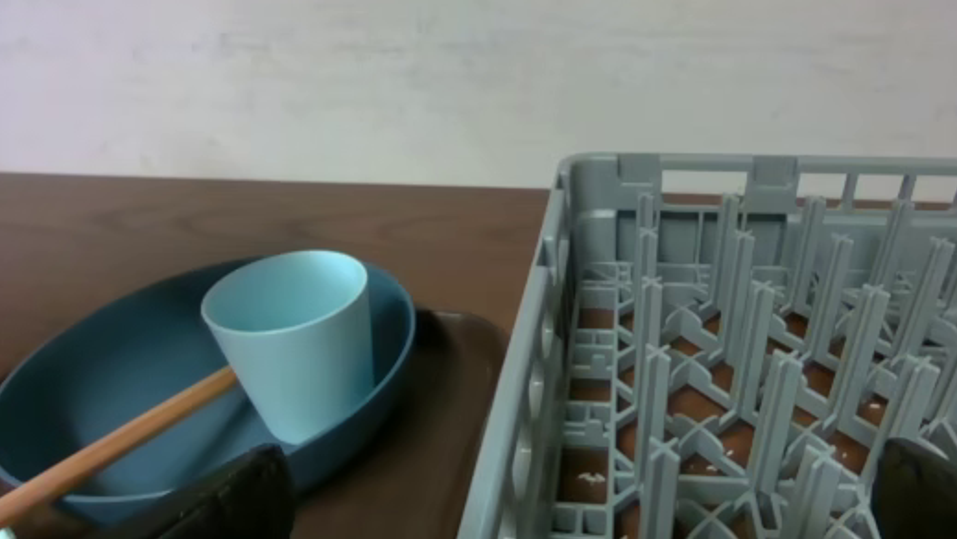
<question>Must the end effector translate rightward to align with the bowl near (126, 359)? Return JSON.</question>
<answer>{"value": false}</answer>
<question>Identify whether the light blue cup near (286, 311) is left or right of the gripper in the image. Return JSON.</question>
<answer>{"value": "left"}</answer>
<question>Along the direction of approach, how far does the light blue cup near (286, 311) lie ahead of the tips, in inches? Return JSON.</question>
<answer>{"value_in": 8.2}</answer>
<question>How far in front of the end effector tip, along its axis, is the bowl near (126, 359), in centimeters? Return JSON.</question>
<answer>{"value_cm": 21.9}</answer>
